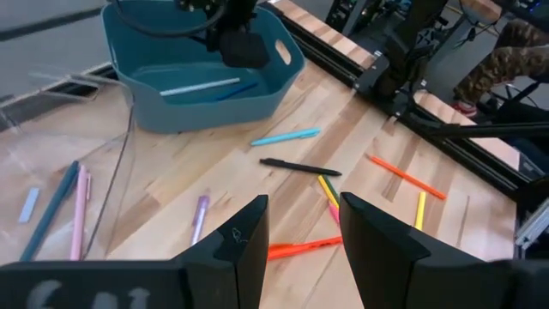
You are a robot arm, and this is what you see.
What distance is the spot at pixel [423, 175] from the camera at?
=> About 21.5 inches.
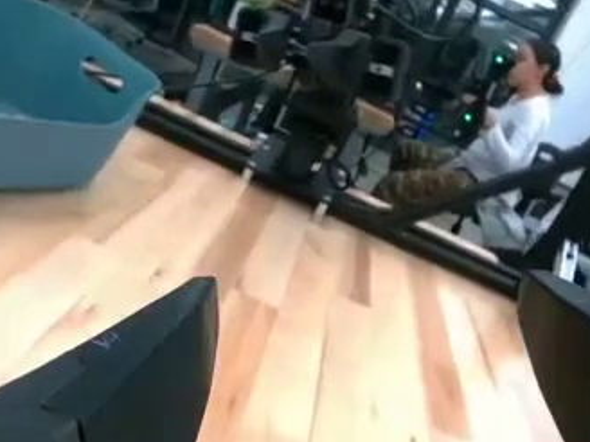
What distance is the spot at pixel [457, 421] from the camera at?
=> About 18.3 inches.
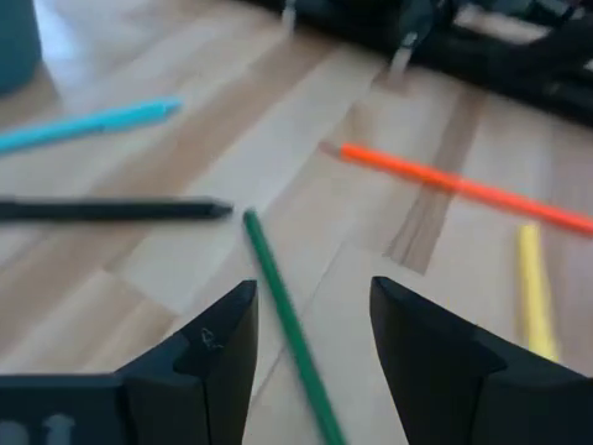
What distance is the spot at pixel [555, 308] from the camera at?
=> About 7.9 inches.
